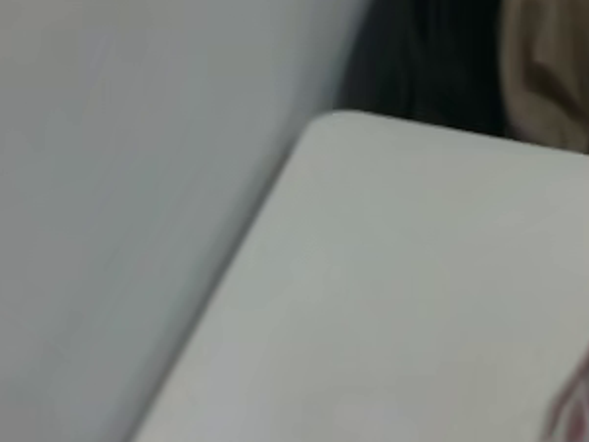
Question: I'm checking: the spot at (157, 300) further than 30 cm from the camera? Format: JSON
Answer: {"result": true}

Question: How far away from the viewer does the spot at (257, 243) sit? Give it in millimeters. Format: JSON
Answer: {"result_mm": 668}

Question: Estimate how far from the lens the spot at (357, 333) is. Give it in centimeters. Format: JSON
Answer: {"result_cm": 61.5}

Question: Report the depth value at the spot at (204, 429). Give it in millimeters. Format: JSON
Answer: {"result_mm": 562}

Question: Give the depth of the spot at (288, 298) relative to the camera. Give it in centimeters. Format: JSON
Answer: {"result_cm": 63.1}

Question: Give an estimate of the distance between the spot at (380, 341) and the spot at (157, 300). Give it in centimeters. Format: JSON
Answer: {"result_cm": 11.6}

